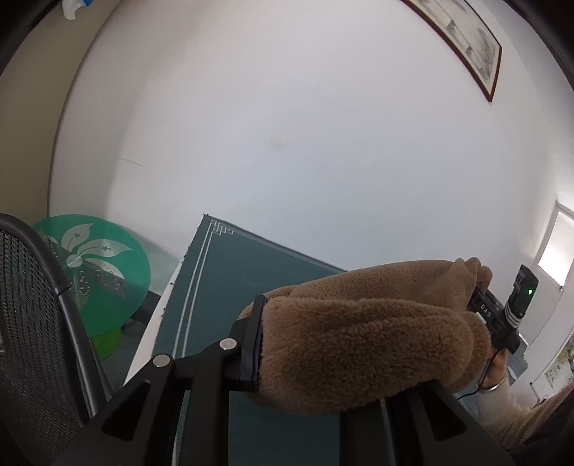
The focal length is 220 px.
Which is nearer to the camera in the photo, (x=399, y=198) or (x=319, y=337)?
(x=319, y=337)

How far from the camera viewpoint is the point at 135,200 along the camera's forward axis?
2.099 feet

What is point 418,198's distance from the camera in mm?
802

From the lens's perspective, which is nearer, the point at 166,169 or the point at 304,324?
the point at 304,324

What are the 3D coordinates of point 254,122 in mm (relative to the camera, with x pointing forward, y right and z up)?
(600, -89, 367)

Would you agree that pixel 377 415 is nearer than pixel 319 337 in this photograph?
Yes

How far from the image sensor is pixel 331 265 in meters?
0.886

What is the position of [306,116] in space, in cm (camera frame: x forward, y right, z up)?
(61.2, 7.4, 39.8)

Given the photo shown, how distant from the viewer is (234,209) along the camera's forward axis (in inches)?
28.46

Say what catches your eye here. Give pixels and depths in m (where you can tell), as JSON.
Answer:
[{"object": "black mesh chair", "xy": [32, 323]}, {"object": "round green glass table", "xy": [108, 272]}, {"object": "teal mat", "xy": [222, 272], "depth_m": 0.500}, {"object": "brown fleece garment", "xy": [359, 333], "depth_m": 0.061}]

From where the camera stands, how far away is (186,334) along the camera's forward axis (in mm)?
306

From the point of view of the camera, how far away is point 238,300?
0.441m

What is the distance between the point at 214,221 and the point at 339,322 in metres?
0.702

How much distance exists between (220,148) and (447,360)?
0.706 meters

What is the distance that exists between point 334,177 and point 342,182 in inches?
1.43

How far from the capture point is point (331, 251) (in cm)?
86.2

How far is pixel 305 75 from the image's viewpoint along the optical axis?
546 millimetres

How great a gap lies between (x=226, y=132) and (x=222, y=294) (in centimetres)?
47.7
